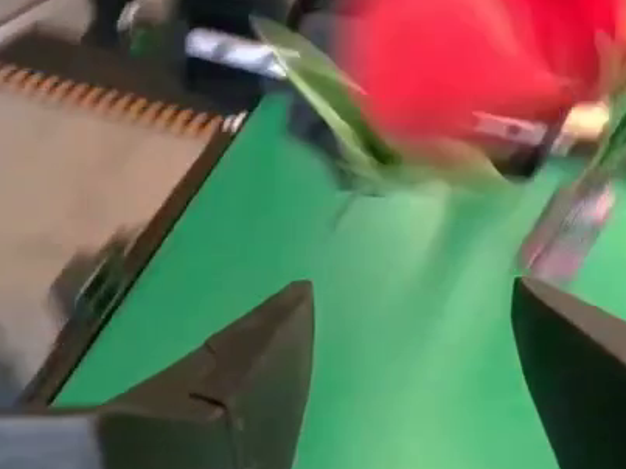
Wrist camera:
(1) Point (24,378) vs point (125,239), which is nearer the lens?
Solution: point (24,378)
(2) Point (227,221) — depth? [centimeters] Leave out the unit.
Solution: 54.5
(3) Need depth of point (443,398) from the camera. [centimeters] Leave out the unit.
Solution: 41.8
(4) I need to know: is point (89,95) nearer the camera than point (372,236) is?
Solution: No
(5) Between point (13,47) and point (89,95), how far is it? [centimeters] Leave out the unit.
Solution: 58.8
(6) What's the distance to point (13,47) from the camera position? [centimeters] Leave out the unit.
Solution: 252.2
